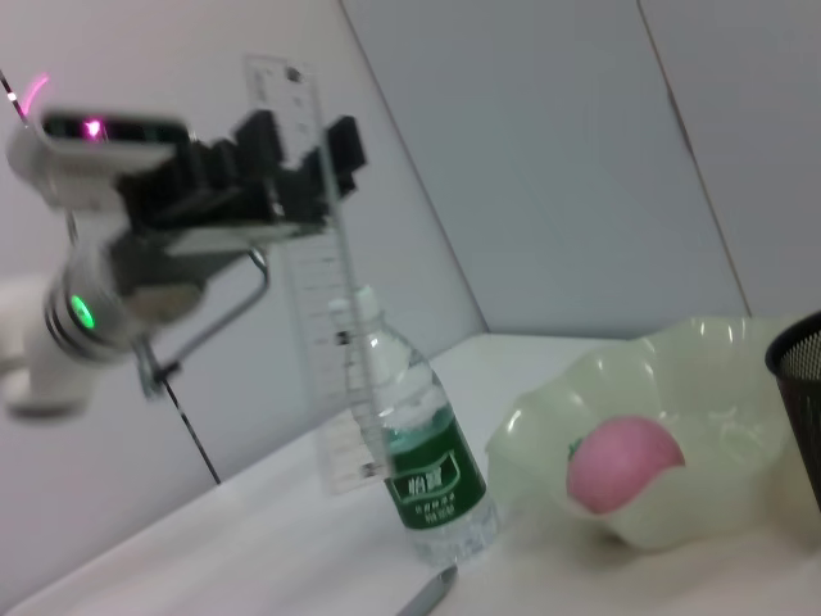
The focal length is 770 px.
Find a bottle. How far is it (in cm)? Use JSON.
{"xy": [438, 488], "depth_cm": 47.4}
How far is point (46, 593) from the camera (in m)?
0.758
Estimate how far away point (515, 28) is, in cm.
68.4
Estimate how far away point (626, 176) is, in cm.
65.8
